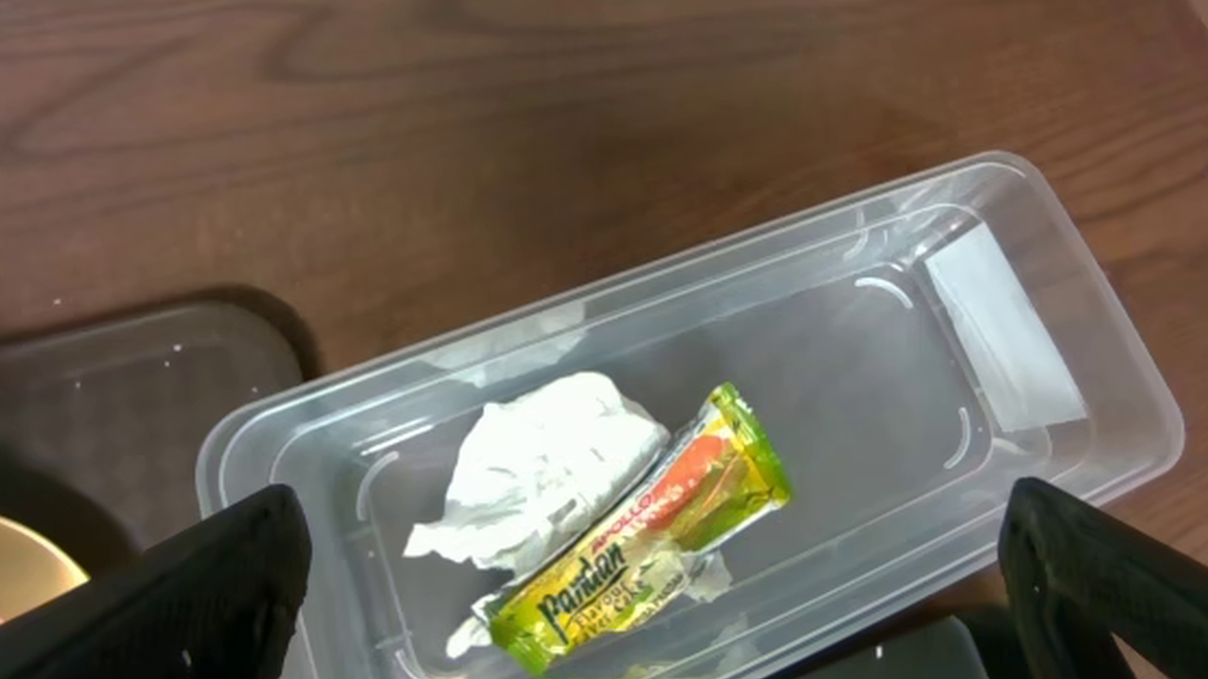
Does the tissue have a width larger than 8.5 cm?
Nope.

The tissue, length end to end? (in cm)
9.8

